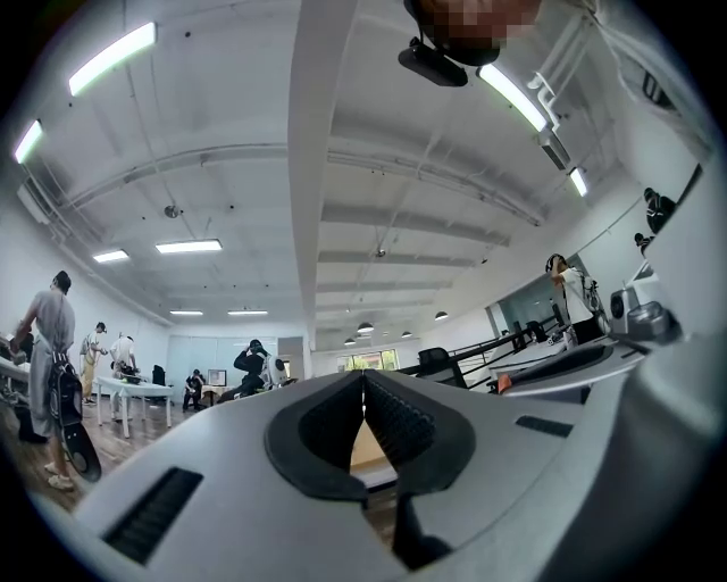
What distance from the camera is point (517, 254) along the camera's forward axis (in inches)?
180.88

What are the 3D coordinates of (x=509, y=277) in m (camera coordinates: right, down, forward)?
(5.039, -0.386, 4.891)

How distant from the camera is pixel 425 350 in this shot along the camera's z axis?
1597mm

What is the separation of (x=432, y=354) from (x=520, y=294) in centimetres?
733.1

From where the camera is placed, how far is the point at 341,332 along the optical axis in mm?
7223

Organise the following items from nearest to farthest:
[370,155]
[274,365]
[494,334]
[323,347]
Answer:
1. [370,155]
2. [274,365]
3. [494,334]
4. [323,347]

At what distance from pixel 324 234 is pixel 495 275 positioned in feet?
19.431

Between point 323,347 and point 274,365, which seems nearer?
point 274,365

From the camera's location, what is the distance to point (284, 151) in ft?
5.348

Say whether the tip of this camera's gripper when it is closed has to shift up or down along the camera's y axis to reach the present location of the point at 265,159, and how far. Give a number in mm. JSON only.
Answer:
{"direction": "up", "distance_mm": 1647}

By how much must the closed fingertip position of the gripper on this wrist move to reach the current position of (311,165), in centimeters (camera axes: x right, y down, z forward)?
(-31.1, -78.2, 75.1)

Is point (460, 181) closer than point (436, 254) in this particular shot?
Yes

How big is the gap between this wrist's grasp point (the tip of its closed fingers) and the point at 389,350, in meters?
7.515

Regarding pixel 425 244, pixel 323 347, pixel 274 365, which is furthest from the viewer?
pixel 323 347

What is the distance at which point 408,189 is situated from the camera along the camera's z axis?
2547mm

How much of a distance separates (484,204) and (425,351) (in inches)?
139.88

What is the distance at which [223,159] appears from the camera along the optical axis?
146.5 centimetres

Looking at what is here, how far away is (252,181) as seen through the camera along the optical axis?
2079mm

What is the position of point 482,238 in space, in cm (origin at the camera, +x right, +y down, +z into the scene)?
(325.8, -140.2, 407.8)

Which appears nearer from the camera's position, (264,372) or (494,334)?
(264,372)

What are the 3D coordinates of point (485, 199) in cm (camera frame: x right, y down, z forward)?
(235.3, -173.0, 268.6)

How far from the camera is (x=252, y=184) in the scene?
83.97 inches

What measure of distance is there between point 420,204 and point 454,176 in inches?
33.79

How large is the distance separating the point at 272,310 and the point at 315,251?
5.164m

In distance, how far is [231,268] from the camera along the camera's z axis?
3.795m

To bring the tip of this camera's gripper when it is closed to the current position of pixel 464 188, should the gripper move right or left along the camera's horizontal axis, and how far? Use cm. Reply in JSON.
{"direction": "right", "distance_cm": 173.4}

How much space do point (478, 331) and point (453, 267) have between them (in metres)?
2.750
